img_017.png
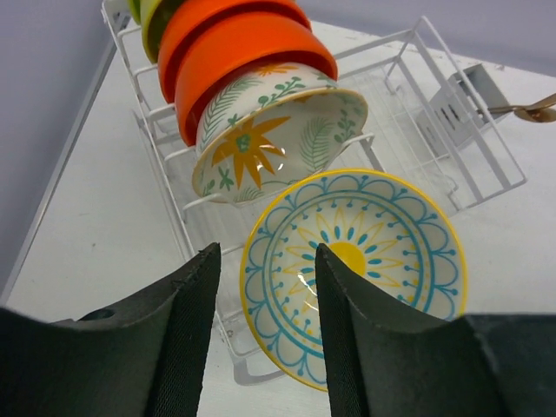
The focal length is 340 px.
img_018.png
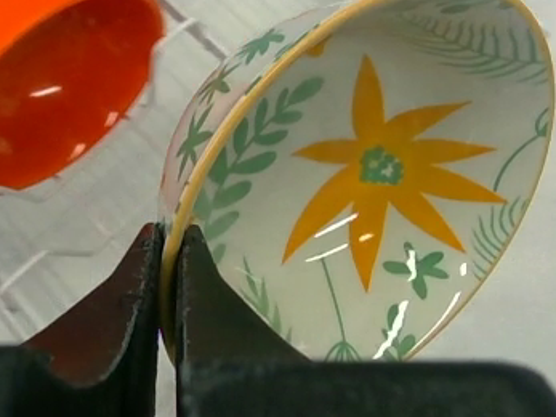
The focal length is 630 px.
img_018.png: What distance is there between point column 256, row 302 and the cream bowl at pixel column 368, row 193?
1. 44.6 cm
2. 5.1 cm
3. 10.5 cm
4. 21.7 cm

2

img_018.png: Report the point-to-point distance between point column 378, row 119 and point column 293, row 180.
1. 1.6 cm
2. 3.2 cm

2

